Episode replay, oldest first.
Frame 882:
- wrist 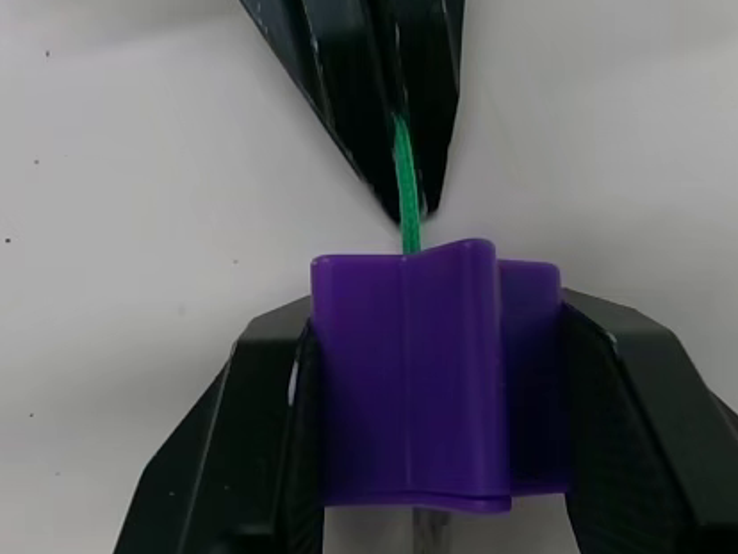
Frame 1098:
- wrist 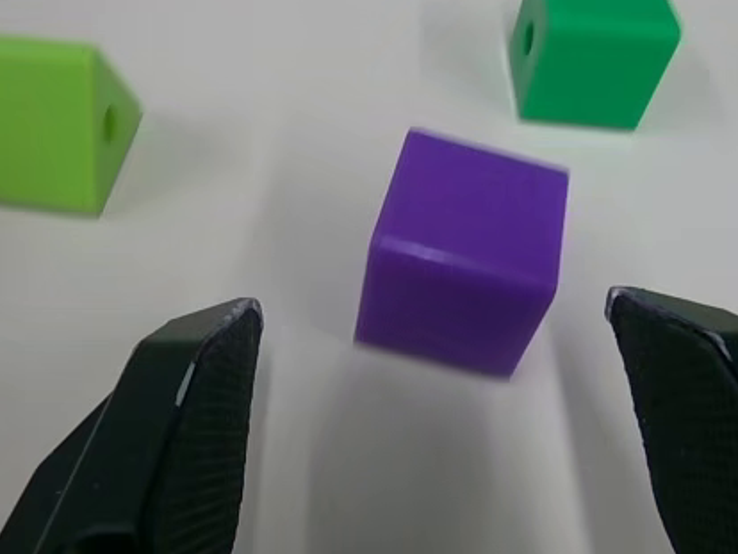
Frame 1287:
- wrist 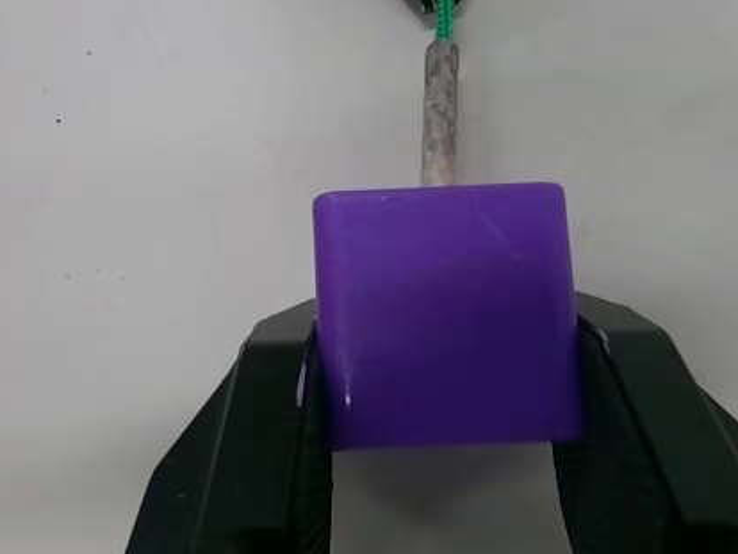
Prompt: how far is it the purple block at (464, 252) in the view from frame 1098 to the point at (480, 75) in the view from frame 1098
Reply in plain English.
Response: Close to 3.9 inches.

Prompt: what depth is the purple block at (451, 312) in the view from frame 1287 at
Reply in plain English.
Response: 3.0 inches from the camera.

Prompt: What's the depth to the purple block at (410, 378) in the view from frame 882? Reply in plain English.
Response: It's about 3.2 inches away.

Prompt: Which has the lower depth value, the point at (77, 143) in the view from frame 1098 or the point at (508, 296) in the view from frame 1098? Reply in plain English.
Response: The point at (508, 296) in the view from frame 1098 is closer to the camera.

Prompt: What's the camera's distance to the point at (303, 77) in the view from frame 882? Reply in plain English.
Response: It's roughly 3.7 inches from the lens.

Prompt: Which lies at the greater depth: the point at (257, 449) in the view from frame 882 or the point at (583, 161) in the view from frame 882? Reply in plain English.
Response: The point at (583, 161) in the view from frame 882 is further away.

